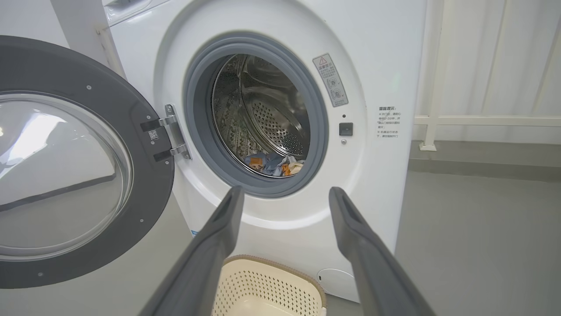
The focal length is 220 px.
What is the direct line distance between the surface at <88, 167> and the surface at <296, 241>, in meters?
Answer:
0.437 m.
Would you say the surface at <384, 130> lies more than 0.17 m from where the camera is?
Answer:
Yep.
How much distance separates the camera from the surface at <509, 142>, in meters?
Answer:
0.945 m.
How much distance separates the camera from the surface at <490, 59>, in meters?
Answer:
0.805 m.
closest to cam between the surface at <132, 238> and the surface at <69, 75>?
Answer:
The surface at <69, 75>.
Can you measure the surface at <509, 142> to the surface at <490, 59>, in meters?
Answer:
0.416 m.
